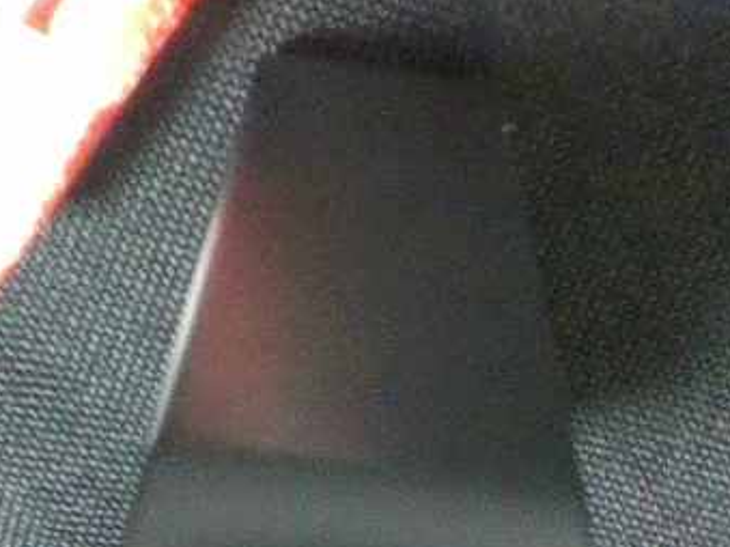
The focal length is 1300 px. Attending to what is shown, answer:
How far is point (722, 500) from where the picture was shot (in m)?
0.211

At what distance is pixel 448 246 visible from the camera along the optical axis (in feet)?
0.419

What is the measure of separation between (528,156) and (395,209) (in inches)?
2.12

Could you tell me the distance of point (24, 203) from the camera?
0.155 metres

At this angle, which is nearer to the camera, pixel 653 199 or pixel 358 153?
pixel 358 153

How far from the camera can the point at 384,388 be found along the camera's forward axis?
105 mm

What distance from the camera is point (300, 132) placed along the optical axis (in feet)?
0.488

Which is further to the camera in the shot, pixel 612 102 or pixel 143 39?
pixel 612 102

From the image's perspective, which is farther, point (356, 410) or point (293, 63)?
point (293, 63)

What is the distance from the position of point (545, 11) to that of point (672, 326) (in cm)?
5.3

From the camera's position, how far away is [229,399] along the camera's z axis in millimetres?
102

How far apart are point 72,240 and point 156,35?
53 mm

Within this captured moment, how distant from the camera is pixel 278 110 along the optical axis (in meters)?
0.154

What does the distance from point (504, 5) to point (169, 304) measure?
66 millimetres

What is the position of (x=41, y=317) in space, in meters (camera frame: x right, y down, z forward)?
(-0.049, 0.007, 0.197)

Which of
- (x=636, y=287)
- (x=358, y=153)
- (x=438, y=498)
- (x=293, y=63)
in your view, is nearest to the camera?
(x=438, y=498)

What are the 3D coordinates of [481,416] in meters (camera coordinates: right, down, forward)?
(0.009, 0.011, 0.103)

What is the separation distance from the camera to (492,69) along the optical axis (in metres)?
0.176

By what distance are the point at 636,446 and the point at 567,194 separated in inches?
1.83

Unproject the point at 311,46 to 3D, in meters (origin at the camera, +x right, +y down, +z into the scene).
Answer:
(-0.007, -0.030, 0.175)

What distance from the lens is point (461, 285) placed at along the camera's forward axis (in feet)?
0.398

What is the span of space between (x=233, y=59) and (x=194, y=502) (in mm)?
94

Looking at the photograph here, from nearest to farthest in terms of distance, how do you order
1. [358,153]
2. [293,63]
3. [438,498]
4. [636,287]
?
[438,498] < [358,153] < [293,63] < [636,287]
